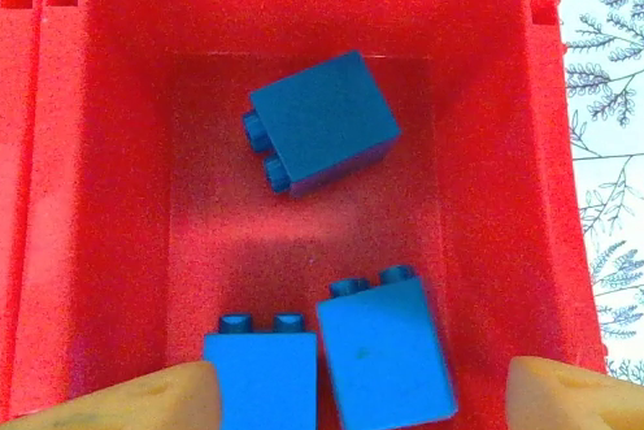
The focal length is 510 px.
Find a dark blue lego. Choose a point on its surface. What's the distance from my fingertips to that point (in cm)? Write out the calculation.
Where the fingertips would meet: at (364, 385), depth ≈ 9.3 cm
Dark blue lego: at (390, 379), depth ≈ 14.5 cm
Ahead = object depth − fingertip depth = 14.5 − 9.3 = 5.2 cm
Right of the fingertips ≈ 0.8 cm
Down from the fingertips ≈ 1.8 cm
Straight-line distance = √(ahead² + right² + down²) = √(5.2² + 0.8² + 1.8²) = 5.6 cm
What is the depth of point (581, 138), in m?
0.207
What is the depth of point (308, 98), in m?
0.158
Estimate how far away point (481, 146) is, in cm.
15.1
